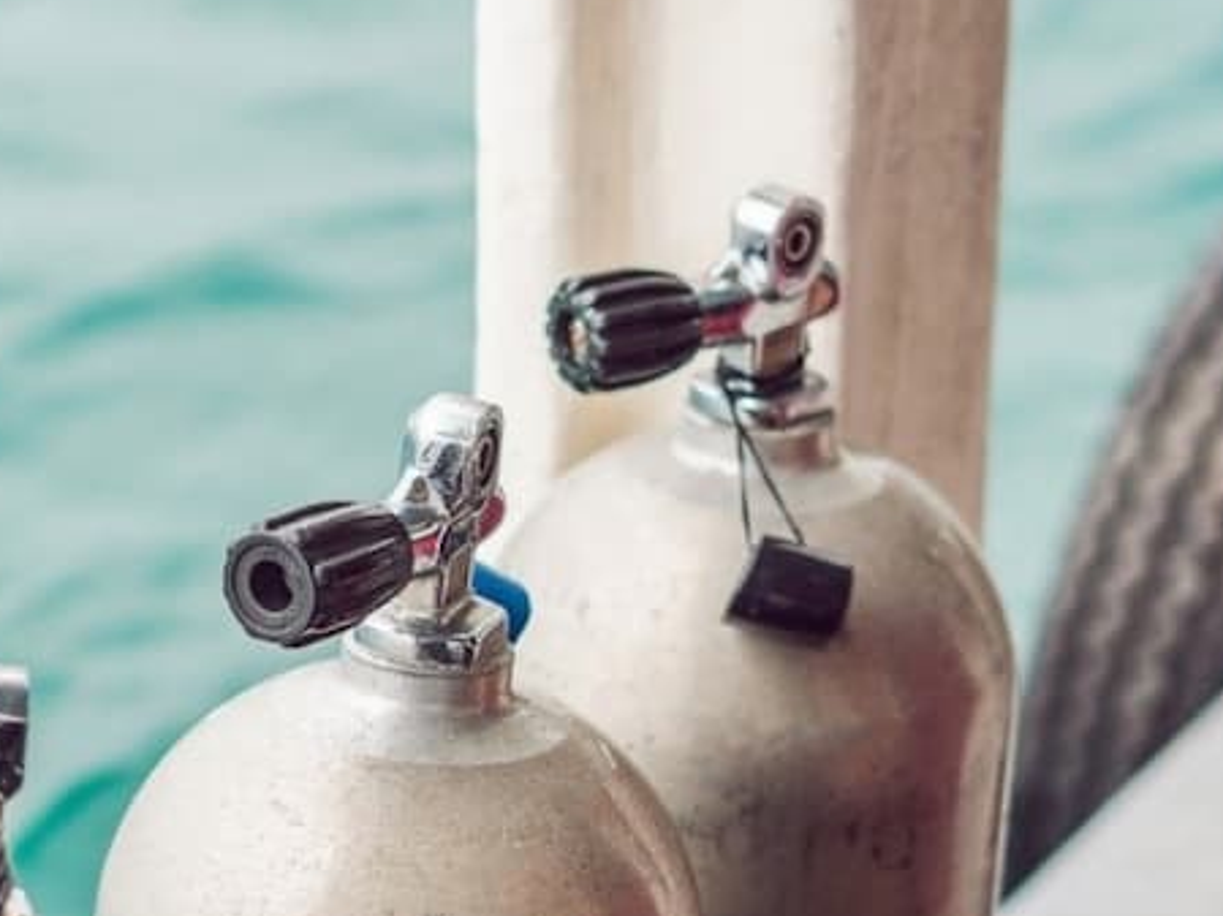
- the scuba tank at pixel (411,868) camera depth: 1.55 m
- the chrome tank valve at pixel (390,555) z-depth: 1.54 m
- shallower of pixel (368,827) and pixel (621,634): pixel (368,827)
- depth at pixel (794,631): 1.80 m
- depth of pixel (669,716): 1.81 m
